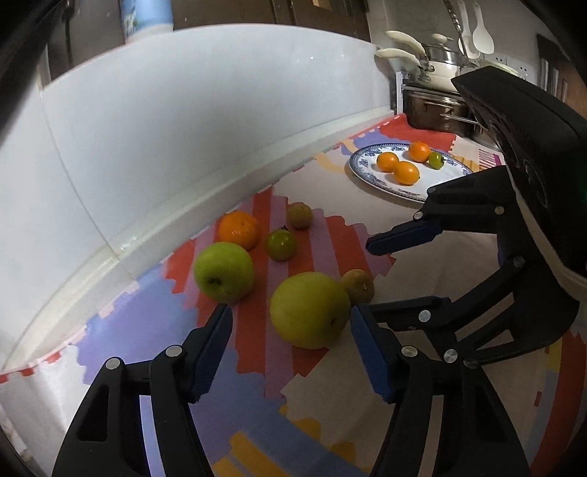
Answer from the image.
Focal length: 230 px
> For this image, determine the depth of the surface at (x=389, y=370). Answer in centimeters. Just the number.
6.3
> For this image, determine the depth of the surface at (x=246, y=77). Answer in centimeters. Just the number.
21.6
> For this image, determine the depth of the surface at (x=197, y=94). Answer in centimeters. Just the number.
18.7
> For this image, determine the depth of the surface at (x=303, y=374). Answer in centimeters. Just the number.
13.1
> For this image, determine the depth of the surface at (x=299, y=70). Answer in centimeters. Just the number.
26.4
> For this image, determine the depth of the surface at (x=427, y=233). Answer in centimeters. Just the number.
13.7
